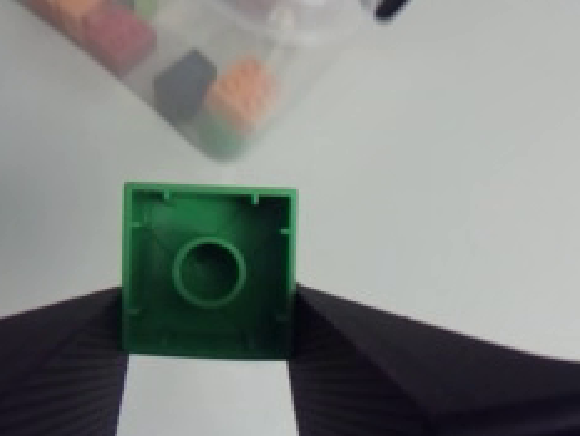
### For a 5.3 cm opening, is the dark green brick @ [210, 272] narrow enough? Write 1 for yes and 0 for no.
1

